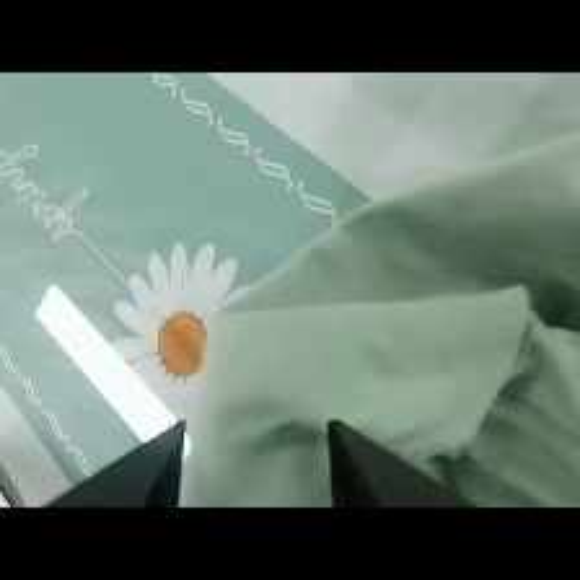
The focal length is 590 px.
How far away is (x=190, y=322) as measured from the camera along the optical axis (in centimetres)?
36.8

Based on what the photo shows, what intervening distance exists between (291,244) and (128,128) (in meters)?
0.155

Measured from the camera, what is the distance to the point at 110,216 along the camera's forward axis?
0.409 m

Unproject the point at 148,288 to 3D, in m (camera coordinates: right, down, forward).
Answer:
(-0.067, -0.022, 0.387)

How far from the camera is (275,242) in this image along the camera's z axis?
1.106 ft

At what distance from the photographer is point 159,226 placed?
38.5 centimetres

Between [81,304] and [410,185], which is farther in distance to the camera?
[81,304]

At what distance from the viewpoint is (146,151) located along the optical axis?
1.290 feet

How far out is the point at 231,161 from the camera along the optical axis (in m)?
0.356

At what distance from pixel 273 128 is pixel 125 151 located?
0.381 ft

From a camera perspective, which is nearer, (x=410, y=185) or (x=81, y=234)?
(x=410, y=185)

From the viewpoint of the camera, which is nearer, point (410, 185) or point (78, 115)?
point (410, 185)

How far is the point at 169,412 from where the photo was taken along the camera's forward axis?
0.376 meters

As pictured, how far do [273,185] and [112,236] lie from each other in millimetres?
129

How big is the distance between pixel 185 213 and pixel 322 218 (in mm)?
96

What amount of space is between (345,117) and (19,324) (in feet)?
0.956

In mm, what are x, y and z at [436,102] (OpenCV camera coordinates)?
(90, -108, 291)

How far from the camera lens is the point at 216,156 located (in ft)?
1.188

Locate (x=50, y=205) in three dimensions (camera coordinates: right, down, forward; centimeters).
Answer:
(-15.0, -8.7, 44.3)

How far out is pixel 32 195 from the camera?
45.5 cm

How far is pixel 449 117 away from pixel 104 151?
0.236m
